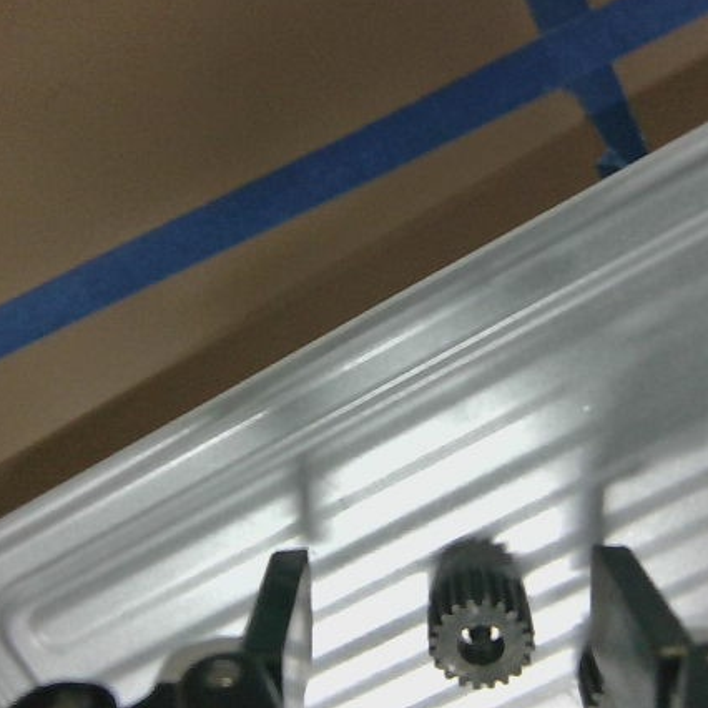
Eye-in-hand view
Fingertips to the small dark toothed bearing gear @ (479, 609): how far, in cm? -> 0.9cm
